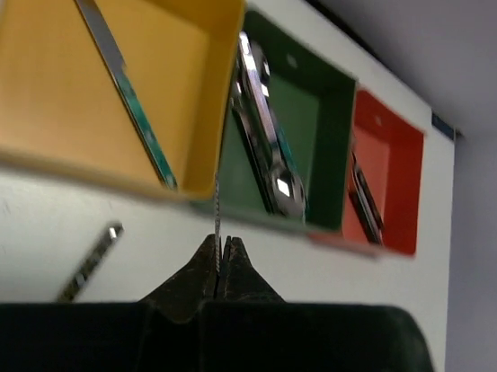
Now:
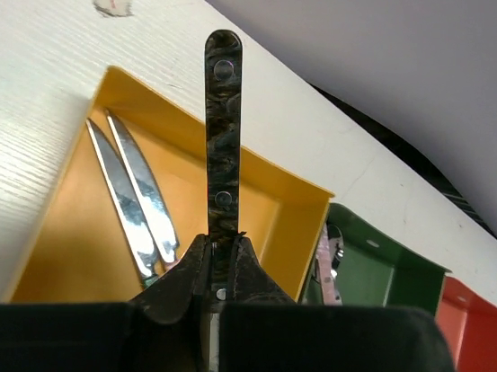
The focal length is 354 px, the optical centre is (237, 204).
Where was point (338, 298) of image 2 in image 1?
[271, 112]
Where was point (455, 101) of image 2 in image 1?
out of view
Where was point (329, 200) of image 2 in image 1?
[242, 8]
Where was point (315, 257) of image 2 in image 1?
[243, 69]
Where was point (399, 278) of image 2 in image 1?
[323, 105]
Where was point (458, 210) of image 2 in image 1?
[371, 59]
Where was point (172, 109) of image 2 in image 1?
out of view
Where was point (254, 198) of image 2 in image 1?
[185, 26]
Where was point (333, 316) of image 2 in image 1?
on the gripper
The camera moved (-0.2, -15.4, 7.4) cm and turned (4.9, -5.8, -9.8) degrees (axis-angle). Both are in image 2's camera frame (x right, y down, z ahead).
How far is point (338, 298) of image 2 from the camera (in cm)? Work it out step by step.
Match in image 1: (271, 112)
Lens distortion: small
Without the rotation = (271, 112) rotated by (-4.9, 5.8, 9.8) degrees = (319, 152)
Disparity in y = 152 - 298 = -146 px
Pixels from centre = 152 - 204 = -52 px
Depth = (focal length * move down - pixels from centre * move ahead) / disparity = (354 * (-15.4) - (-52) * 7.4) / (-146) = (-5451.6 - (-384.8)) / (-146) = -5066.8 / (-146) = 34.7 cm
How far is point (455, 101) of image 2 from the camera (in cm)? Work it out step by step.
Match in image 1: out of view, so can't triangulate
Depth by eye ≈ 33.3 cm
